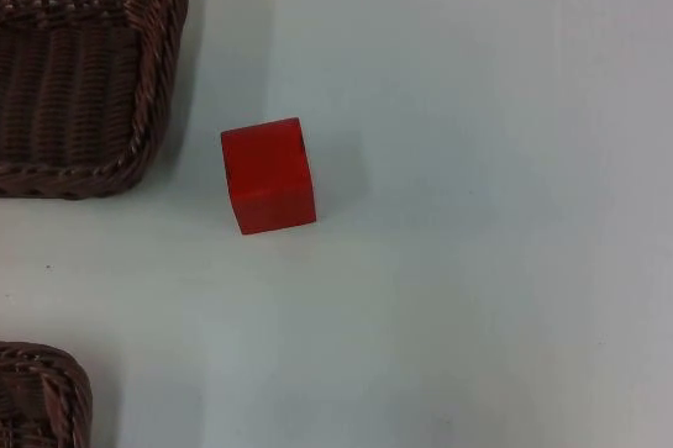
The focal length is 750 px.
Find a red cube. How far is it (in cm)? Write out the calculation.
Position in the image: (269, 179)
Endpoints: (259, 126), (278, 229)
Span in the image = √((278 − 259)² + (229 − 126)²) = 105 px
Actual span ≈ 6.5 cm
Distance from the camera = focal length × actual span / span in the image = 750 × 6.5 / 105 = 46.4 cm
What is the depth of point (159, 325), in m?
0.469
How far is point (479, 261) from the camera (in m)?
0.461
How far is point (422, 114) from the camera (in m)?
0.504
